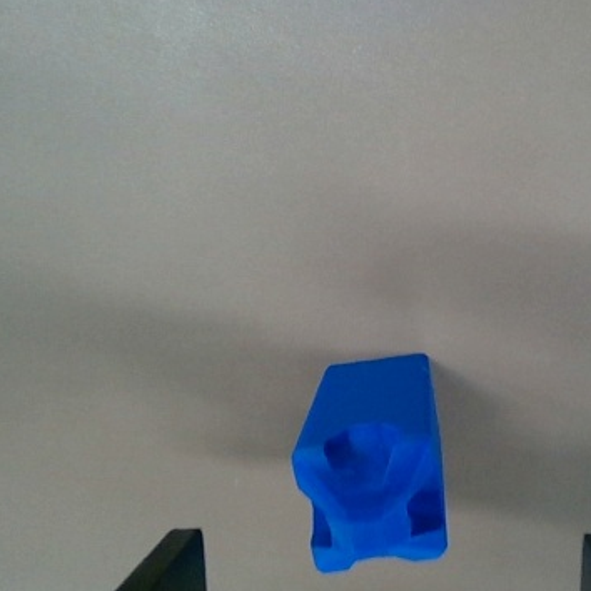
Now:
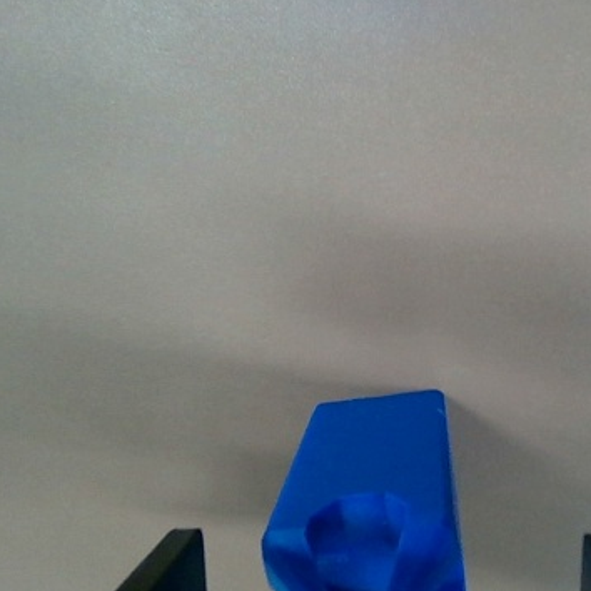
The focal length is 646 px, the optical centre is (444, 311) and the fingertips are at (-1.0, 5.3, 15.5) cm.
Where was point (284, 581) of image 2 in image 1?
[308, 481]
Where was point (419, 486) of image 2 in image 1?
[408, 420]
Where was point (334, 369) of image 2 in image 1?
[339, 336]
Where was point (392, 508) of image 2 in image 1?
[386, 434]
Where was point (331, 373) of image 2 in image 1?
[336, 338]
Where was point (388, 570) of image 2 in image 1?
[384, 476]
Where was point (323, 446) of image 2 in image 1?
[334, 393]
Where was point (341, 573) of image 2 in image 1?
[349, 481]
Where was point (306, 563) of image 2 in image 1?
[324, 470]
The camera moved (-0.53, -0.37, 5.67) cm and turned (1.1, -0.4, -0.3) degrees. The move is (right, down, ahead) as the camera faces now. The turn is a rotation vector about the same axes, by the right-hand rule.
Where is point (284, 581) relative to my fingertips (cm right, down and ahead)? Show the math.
Match in image 1: (308, 481)
Lens distortion: small
Without the rotation = (308, 481) rotated by (-1.1, 0.4, 0.3) degrees = (311, 493)
Disparity in y = 493 - 581 = -88 px
Pixels from centre = 493 - 311 = 182 px
Depth = (focal length * move down - pixels from centre * move ahead) / disparity = (646 * (-0.37) - 182 * 5.67) / (-88) = (-239.02 - 1031.94) / (-88) = -1270.96 / (-88) = 14.4 cm
Right of the camera = (x - centre x) * depth / focal length = (284 - 444) * 14.4 / 646 = -3.6 cm
Down from the camera = (y - centre y) * depth / focal length = (581 - 311) * 14.4 / 646 = 6.0 cm
Offset = (right, down, depth) - fingertips = (-3.6, 6.0, 14.4) - (-1.0, 5.3, 15.5) = (-2.6, 0.7, -1.1) cm
If I closed now, would that point be between the fingertips? maybe
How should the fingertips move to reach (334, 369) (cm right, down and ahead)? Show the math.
Match in image 1: (339, 336)
Lens distortion: small
Without the rotation = (339, 336) rotated by (-1.1, 0.4, 0.3) degrees = (343, 348)
Disparity in y = 348 - 369 = -21 px
Pixels from centre = 348 - 311 = 37 px
Depth = (focal length * move down - pixels from centre * move ahead) / disparity = (646 * (-0.37) - 37 * 5.67) / (-21) = (-239.02 - 209.79) / (-21) = -448.81 / (-21) = 21.4 cm
Right of the camera = (x - centre x) * depth / focal length = (334 - 444) * 21.4 / 646 = -3.6 cm
Down from the camera = (y - centre y) * depth / focal length = (369 - 311) * 21.4 / 646 = 1.9 cm
Offset = (right, down, depth) - fingertips = (-3.6, 1.9, 21.4) - (-1.0, 5.3, 15.5) = (-2.6, -3.4, 5.9) cm
If I closed now, would that point be between the fingertips? no
